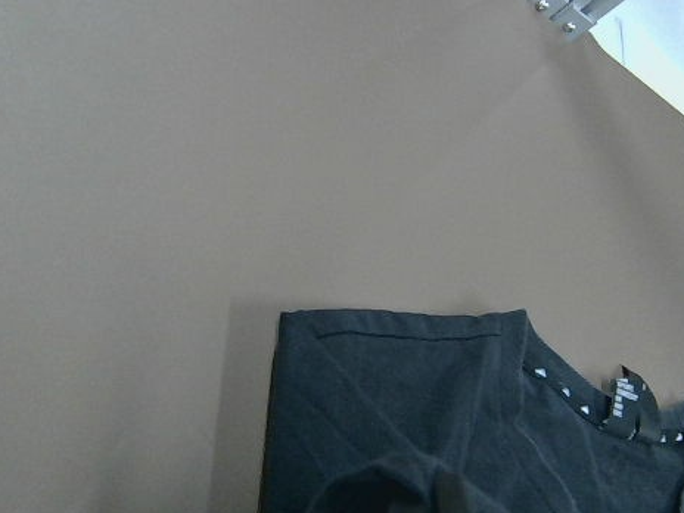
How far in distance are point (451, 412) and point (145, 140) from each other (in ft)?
0.613

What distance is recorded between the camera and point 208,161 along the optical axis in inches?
12.76

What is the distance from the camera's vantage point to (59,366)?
256 mm

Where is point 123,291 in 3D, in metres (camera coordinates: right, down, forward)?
(-0.088, 0.014, 0.280)

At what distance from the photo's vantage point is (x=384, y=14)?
1.438 ft

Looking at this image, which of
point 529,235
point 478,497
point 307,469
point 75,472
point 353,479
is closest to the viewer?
point 478,497

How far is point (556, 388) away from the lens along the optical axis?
0.373 meters

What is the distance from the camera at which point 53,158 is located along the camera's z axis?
0.284 metres

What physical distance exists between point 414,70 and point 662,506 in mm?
296

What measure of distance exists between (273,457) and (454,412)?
0.090 meters

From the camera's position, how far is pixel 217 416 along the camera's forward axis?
0.279 meters

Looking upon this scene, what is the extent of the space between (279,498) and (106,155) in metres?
0.161

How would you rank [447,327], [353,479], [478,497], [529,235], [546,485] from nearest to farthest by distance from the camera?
1. [478,497]
2. [353,479]
3. [546,485]
4. [447,327]
5. [529,235]

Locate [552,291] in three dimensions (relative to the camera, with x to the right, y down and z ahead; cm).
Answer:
(13.4, 2.2, 43.4)

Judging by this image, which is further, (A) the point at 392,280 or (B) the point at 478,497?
(A) the point at 392,280

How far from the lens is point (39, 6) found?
305mm

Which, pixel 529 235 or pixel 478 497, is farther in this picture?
pixel 529 235

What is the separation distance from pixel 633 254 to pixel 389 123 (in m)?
0.229

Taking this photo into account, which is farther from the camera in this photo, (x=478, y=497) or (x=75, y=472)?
(x=75, y=472)

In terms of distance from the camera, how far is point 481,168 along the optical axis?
43.8cm

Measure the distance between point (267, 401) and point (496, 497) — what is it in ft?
0.364

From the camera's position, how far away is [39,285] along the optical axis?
263 millimetres

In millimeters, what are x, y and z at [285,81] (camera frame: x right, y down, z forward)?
(-30, -93, 368)
